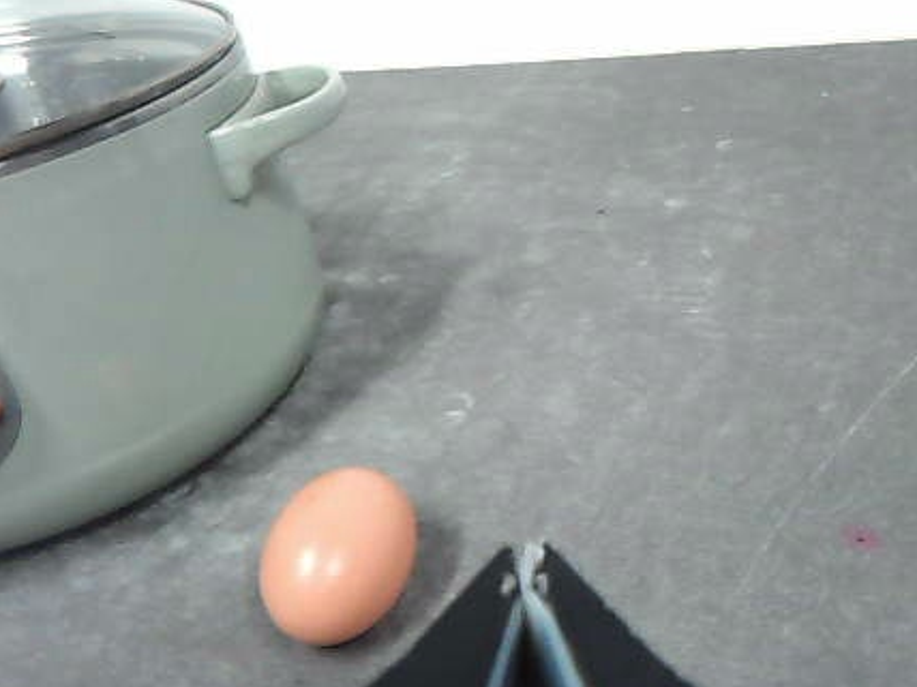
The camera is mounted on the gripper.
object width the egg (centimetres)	4
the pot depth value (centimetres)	28
